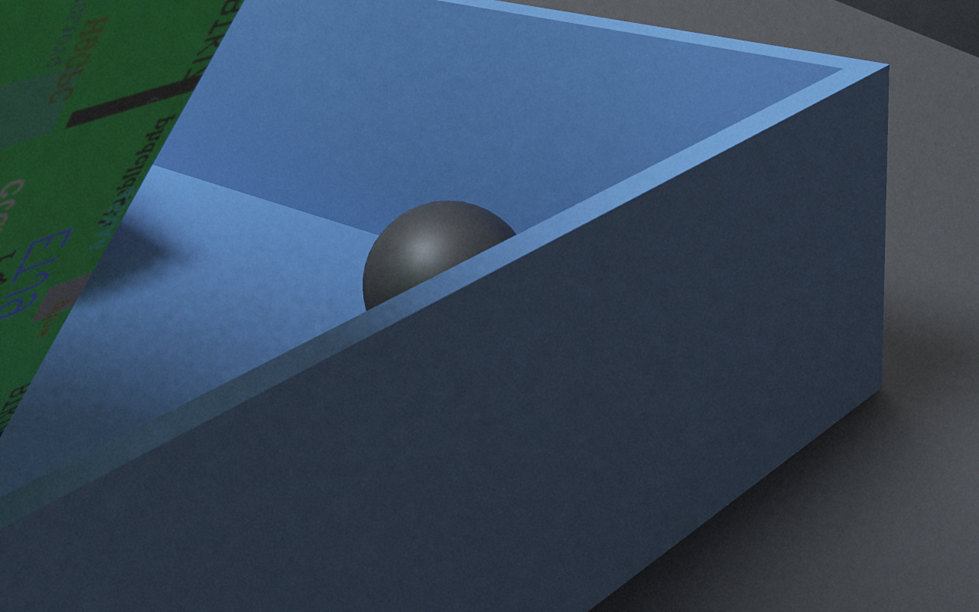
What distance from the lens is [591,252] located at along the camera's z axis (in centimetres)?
26.8

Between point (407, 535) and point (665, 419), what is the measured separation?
6.6cm

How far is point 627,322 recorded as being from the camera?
0.919ft

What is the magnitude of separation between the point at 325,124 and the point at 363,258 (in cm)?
4.2

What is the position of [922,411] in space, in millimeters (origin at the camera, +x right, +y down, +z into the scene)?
(94, 23, 347)

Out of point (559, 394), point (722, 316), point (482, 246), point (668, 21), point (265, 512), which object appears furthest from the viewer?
point (668, 21)

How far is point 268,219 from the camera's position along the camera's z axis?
0.47 m

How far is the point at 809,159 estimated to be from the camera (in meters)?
0.31

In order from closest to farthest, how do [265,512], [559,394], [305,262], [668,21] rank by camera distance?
[265,512]
[559,394]
[305,262]
[668,21]

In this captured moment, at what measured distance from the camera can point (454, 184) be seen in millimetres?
422

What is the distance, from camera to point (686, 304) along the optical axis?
0.959ft

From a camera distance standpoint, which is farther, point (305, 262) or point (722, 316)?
point (305, 262)

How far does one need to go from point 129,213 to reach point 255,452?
278 millimetres

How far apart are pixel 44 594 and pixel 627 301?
117 millimetres

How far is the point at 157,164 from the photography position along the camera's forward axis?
0.52 meters

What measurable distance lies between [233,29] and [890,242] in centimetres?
19.6

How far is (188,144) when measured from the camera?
504mm

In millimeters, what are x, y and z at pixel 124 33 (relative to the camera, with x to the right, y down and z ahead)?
(-36, -27, 157)

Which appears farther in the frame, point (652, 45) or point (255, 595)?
point (652, 45)

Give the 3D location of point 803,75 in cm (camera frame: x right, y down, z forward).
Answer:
(6.5, -4.8, 33.3)

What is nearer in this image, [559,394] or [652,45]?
[559,394]

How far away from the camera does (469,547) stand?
0.863 feet

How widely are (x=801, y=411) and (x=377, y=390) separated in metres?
0.13
